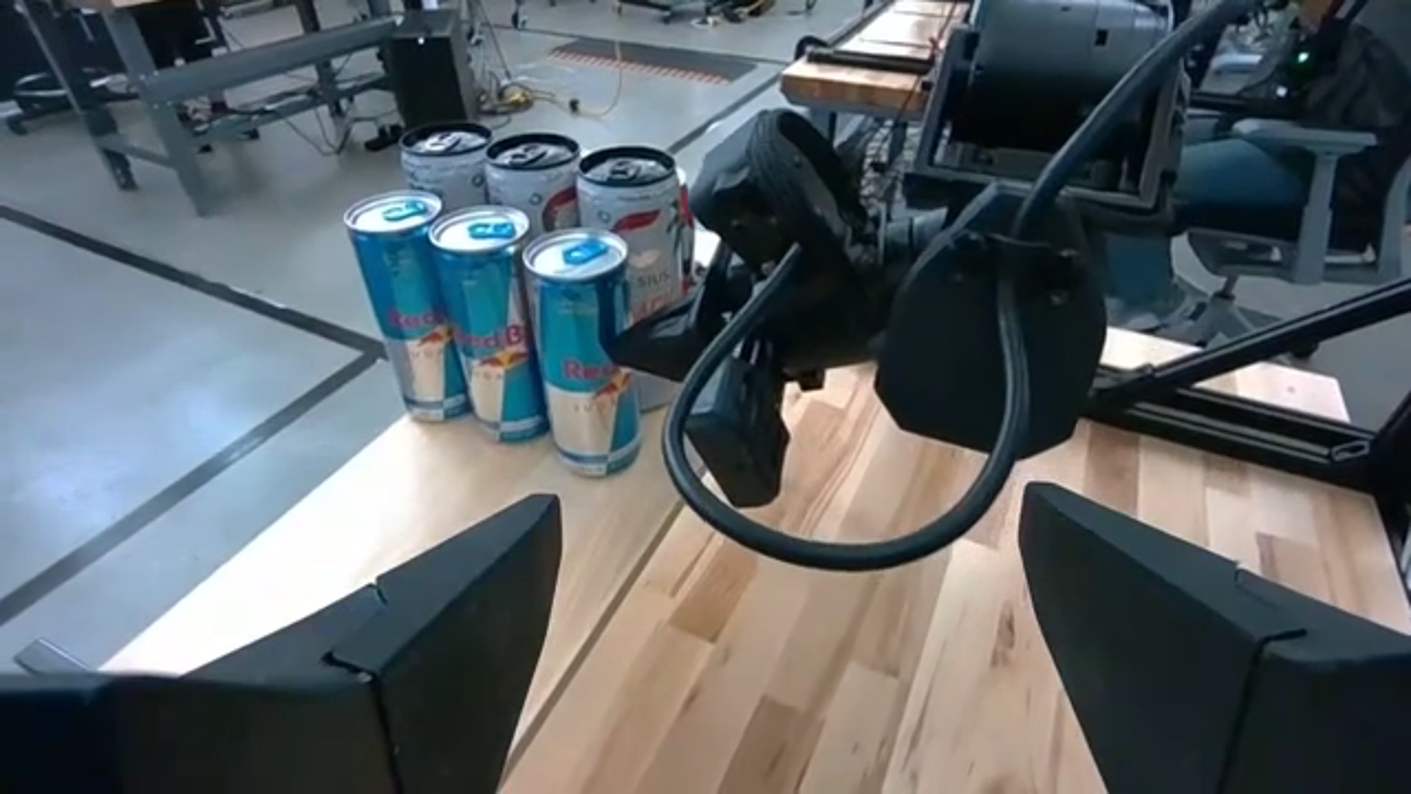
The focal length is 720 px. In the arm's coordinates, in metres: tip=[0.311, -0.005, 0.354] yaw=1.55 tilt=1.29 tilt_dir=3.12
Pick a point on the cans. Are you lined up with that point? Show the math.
Cans: pixel (510, 292)
Going straight down, the gripper lands: below the picture
Gap right in the picture ≈ -0.114 m
Gap up in the picture ≈ 0.260 m
Picture right, in the arm's axes = (cos(yaw), sin(yaw)) = (cos(1.55), sin(1.55)) = (0.021, 1.000)
Picture up, in the arm's axes = (-sin(yaw), cos(yaw)) = (-1.000, 0.021)
Move = gap right × picture right + gap up × picture up = -0.114 × (0.021, 1.000) + 0.260 × (-1.000, 0.021) = (-0.262, -0.109) m
New position = tip + move = (0.311, -0.005) + (-0.262, -0.109) = (0.049, -0.114) m
Distance to move = √((-0.262)² + (-0.109)²) = 0.284 m
Lined up (within 0.02 m)? 0.284 ≥ 0.02, so no
